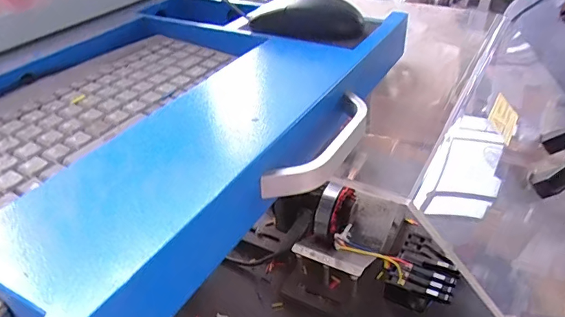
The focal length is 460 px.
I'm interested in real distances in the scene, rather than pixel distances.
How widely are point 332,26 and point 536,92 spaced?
126.9 cm

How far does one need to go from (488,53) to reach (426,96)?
0.348 metres

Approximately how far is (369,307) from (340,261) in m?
0.073

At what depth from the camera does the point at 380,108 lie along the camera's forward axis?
1787 mm

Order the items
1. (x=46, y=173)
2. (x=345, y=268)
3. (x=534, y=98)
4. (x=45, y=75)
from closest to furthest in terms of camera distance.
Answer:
(x=46, y=173) → (x=45, y=75) → (x=345, y=268) → (x=534, y=98)

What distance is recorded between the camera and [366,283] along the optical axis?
64.9cm

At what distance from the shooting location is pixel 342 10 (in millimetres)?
448

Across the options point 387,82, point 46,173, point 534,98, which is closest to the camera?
point 46,173

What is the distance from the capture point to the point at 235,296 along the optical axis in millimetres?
646

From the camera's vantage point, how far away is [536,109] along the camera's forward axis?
150.1cm

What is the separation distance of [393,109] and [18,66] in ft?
4.979

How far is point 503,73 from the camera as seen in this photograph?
145.0cm

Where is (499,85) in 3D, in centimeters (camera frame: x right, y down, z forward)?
(70.5, -23.7, 150.0)

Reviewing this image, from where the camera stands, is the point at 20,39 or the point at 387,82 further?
the point at 387,82

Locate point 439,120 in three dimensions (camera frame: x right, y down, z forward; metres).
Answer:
(0.608, -0.146, 1.783)

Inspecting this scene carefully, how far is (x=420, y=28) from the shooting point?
1.724 meters

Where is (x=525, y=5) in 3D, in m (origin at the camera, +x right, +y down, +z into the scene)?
(0.656, -0.414, 1.247)

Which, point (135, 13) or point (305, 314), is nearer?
point (135, 13)

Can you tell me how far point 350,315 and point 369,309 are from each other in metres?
0.029

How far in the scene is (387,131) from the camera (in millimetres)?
1862

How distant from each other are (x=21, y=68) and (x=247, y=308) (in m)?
0.407

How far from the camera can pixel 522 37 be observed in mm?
1294
